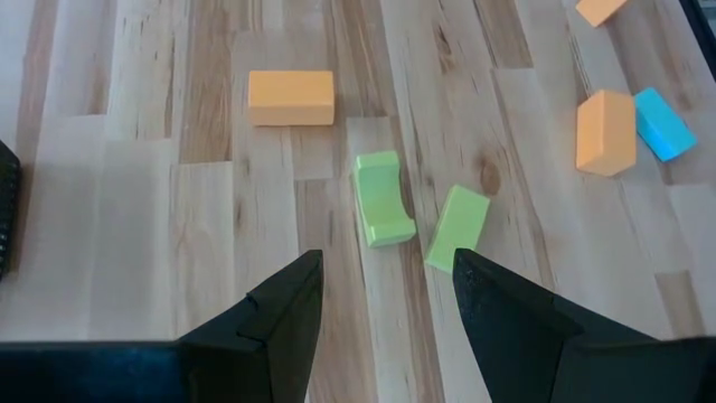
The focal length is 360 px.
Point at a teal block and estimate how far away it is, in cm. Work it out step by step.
Pixel: (662, 129)
Endpoints: (635, 98), (682, 153)
Size in the image = sqrt((682 - 635)^2 + (153 - 98)^2) = 72 px
Actual size ≈ 6.0 cm
Depth = focal length * actual size / size in the image = 360 * 6.0 / 72 = 30.0 cm
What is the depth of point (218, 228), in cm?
25.4
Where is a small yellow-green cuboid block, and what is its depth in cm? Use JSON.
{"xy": [388, 225], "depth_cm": 23.8}
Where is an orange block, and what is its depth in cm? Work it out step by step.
Pixel: (292, 95)
Endpoints: (248, 98), (333, 98)
Size in the image = 333 - 248 = 85 px
Actual size ≈ 6.0 cm
Depth = focal length * actual size / size in the image = 360 * 6.0 / 85 = 25.4 cm
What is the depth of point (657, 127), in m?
0.304
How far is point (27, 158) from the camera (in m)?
0.253
